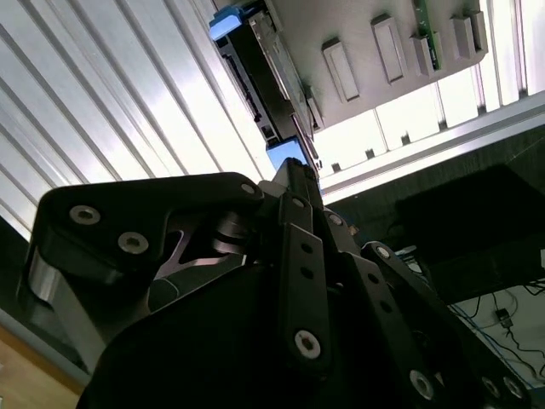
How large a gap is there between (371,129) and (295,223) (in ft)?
0.93

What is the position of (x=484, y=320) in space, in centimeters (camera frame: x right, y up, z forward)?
(94.8, -52.7, 148.8)

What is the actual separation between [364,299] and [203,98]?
0.31 m

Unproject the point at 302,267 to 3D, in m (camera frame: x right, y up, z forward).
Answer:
(0.008, -0.016, 0.086)

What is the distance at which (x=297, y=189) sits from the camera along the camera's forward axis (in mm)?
138

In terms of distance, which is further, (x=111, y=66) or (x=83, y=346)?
(x=111, y=66)

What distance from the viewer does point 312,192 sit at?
14.0 centimetres

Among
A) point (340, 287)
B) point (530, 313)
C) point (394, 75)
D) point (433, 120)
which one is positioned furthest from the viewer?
point (530, 313)

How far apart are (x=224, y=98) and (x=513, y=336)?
179.5 centimetres

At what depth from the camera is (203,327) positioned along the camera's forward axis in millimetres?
68

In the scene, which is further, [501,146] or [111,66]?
[501,146]

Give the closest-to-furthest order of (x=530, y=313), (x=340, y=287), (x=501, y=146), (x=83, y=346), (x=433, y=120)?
(x=83, y=346), (x=340, y=287), (x=433, y=120), (x=501, y=146), (x=530, y=313)

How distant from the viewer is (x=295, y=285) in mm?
79

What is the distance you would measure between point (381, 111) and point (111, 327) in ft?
1.10

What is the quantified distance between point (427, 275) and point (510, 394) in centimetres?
117.5

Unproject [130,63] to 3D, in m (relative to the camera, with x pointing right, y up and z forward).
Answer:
(-0.139, 0.137, 0.330)

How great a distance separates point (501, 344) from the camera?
156.9cm

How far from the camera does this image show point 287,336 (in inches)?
2.56

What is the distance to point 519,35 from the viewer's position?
305 mm

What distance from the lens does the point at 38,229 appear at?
0.07 metres

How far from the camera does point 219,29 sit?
165 mm

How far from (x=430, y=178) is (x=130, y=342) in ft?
4.47

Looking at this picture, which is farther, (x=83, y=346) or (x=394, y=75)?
(x=394, y=75)
